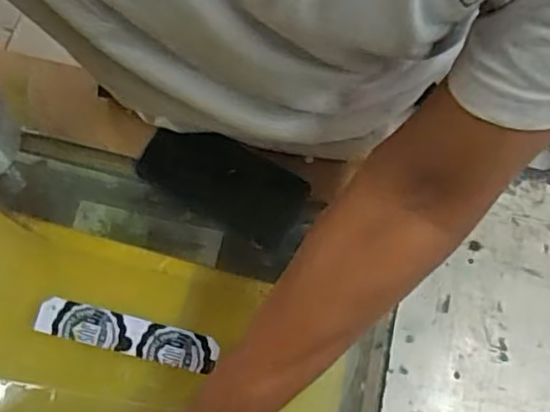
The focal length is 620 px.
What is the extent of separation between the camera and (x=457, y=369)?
53.6 centimetres

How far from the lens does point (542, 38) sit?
11.17 inches

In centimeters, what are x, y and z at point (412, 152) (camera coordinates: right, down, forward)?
(8.0, -3.0, 38.2)

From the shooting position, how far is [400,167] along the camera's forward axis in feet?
1.263

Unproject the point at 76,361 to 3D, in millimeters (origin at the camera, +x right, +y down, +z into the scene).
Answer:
(-179, 141, 534)

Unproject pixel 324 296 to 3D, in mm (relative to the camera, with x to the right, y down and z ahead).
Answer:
(31, 60, 403)

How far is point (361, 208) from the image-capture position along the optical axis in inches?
15.59

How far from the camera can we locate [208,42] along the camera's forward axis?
34.2 centimetres

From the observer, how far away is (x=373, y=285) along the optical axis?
39.2cm

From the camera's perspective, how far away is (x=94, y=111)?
23.04 inches

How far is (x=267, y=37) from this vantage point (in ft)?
1.067

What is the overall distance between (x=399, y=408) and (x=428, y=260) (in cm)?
19.9

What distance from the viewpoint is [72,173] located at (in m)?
0.563

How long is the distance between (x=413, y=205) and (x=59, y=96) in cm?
37.3

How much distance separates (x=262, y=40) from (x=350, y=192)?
0.388ft
